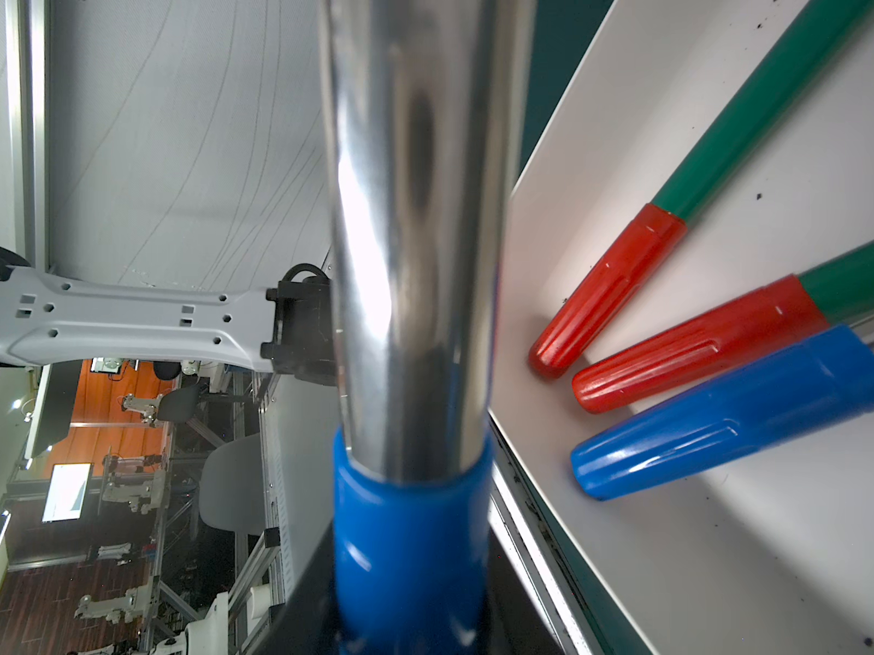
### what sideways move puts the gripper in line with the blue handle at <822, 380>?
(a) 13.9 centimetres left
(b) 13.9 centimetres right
(b) 13.9 centimetres right

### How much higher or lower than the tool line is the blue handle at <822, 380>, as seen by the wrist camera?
1.6 centimetres up.

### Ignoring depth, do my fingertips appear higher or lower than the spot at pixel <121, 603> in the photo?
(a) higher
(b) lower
(a) higher

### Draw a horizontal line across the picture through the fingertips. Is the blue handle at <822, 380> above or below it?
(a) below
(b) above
(b) above

